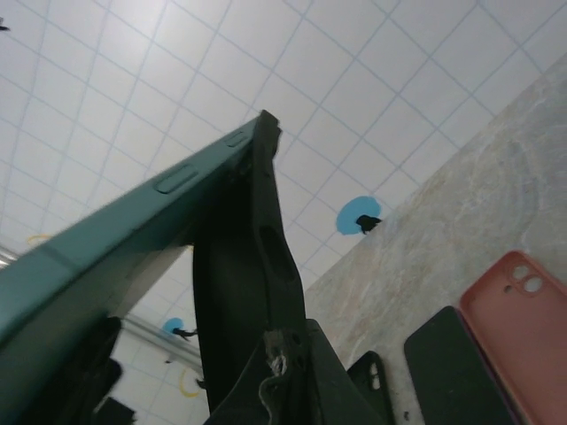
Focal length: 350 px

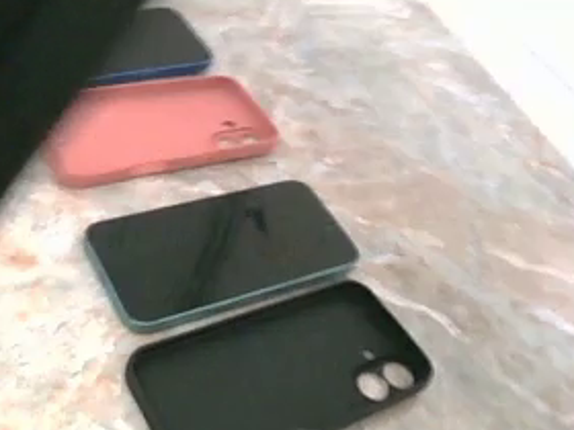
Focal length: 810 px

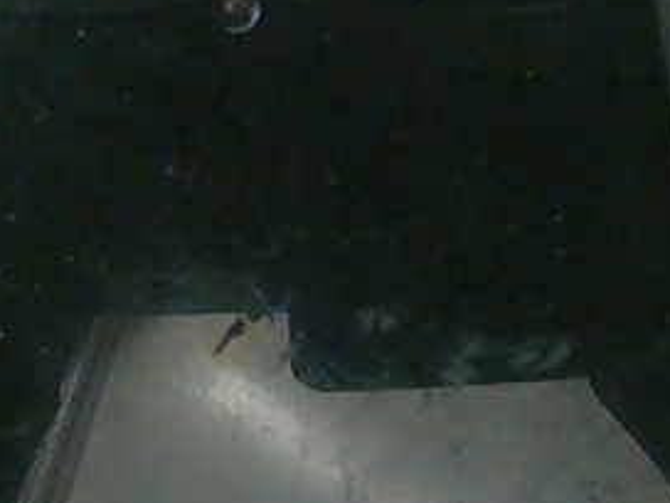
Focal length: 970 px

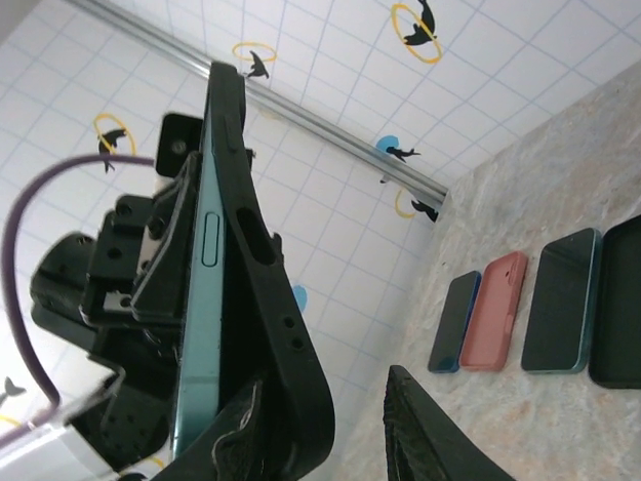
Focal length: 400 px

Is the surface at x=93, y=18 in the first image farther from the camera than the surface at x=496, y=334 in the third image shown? Yep.
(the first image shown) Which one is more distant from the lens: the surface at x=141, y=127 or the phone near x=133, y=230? surface at x=141, y=127
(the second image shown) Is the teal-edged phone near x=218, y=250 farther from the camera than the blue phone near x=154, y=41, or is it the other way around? blue phone
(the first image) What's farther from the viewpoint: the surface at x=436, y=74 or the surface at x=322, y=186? surface at x=322, y=186
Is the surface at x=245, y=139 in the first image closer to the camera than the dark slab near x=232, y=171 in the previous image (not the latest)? Nope.
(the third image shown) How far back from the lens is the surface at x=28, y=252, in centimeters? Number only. 7.8
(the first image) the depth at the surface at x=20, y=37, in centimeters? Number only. 51.5
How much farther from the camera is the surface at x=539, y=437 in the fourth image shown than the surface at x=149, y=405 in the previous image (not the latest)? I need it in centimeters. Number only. 25.3
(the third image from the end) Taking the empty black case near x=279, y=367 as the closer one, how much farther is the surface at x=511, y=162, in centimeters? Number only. 20.1
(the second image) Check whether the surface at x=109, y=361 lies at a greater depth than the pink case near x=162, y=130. Nope.
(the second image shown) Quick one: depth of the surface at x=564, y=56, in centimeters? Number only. 64.0
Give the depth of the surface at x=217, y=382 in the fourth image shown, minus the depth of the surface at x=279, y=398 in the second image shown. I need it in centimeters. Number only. -31.1
